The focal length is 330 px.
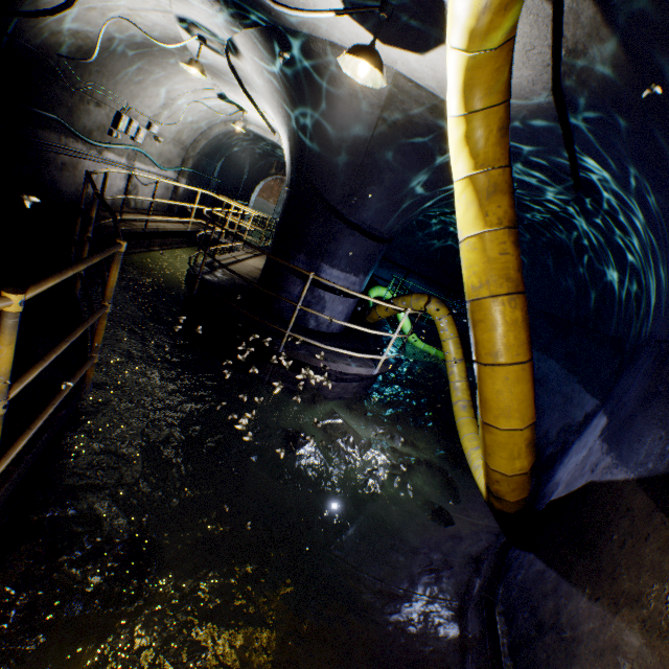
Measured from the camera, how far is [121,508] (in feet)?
9.81

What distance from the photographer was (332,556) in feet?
10.8

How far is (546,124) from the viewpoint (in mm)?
3422

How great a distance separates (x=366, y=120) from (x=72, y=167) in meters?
6.70

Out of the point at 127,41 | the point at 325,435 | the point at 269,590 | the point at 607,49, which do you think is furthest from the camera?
the point at 127,41

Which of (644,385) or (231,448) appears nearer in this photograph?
(644,385)

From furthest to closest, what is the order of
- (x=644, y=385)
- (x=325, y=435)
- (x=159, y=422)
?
(x=325, y=435) > (x=159, y=422) > (x=644, y=385)

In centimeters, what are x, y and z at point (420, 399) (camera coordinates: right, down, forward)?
(195, 148, 757)

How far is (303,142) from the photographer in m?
5.55

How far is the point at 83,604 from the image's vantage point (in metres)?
2.21

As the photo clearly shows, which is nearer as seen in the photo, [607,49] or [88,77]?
[607,49]

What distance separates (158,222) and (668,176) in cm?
1065

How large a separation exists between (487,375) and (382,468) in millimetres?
2819

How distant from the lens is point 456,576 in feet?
10.9

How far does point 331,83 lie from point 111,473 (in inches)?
208

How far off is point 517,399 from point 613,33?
2.47 meters

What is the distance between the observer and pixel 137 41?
6262mm

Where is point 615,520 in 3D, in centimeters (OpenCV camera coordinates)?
(177, 117, 211)

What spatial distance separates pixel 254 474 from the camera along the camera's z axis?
400 cm

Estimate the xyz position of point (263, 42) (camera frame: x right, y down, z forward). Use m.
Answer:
(-0.97, -4.01, 4.59)

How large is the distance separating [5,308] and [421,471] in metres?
5.18

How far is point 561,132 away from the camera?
135 inches

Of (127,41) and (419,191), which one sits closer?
(419,191)
